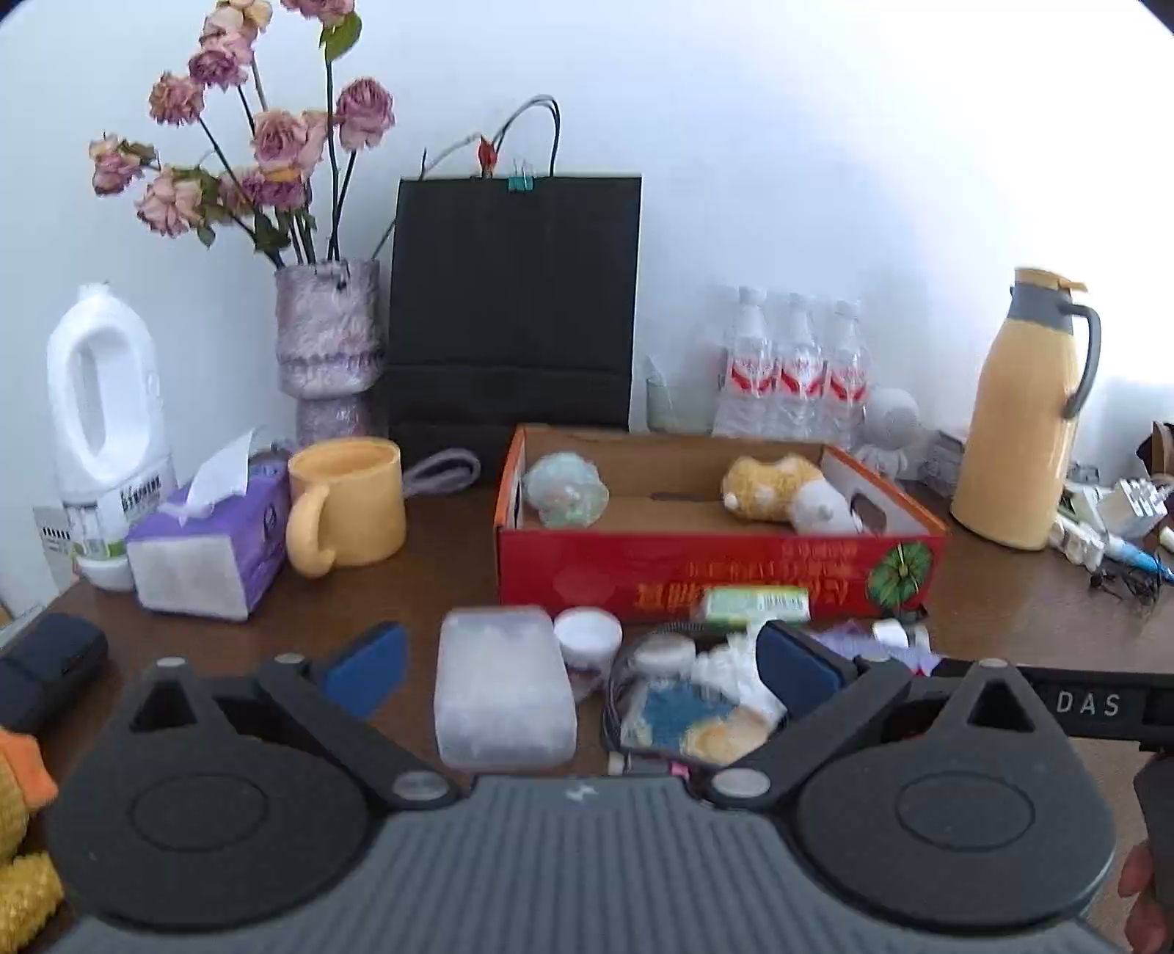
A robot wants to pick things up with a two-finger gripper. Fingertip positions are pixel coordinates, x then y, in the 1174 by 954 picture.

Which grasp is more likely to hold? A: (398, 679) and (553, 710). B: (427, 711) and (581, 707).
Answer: B

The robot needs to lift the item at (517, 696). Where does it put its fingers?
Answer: [[423, 701], [580, 694]]

